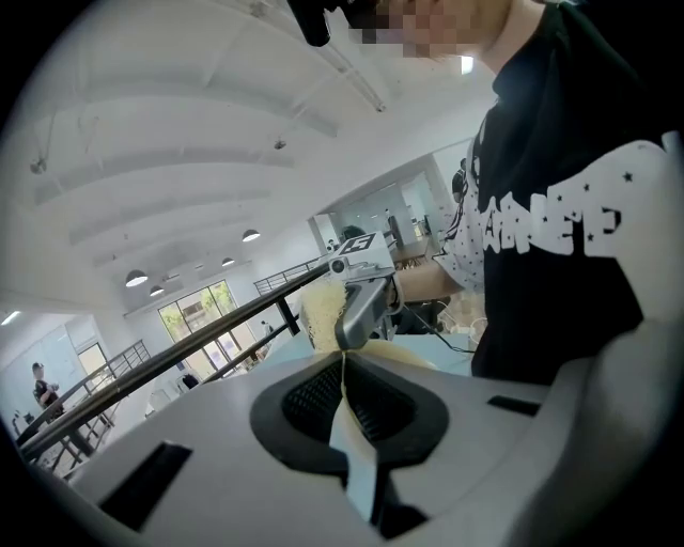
Find the distance between the point at x=214, y=362 and the bowl at x=325, y=315. Give it in m. Round it.
Answer:
around 8.7m
How much distance separates the camera from the point at x=214, y=362? Give it in m. Round it.
Answer:
around 5.6m
Work out which of the bowl at x=325, y=315 and the point at x=429, y=174 is closer to the camera.
Answer:
the bowl at x=325, y=315
What's the distance from my viewpoint to the point at x=336, y=163? Give it in m. Round it.
Answer:
around 3.5m
Of the point at x=312, y=161 and the point at x=384, y=265, which has the smaller depth?
Answer:
the point at x=384, y=265
i need the depth for the point at x=253, y=165
Give it in m. Round it.
Answer:
around 3.1m
Please give distance of the point at x=429, y=174 from the point at x=404, y=156. Give it in m. Round it.
Answer:
around 1.1m
Can you tell how far the point at x=404, y=156 is from the camera? Give it in m. Round it.
Answer:
around 2.9m
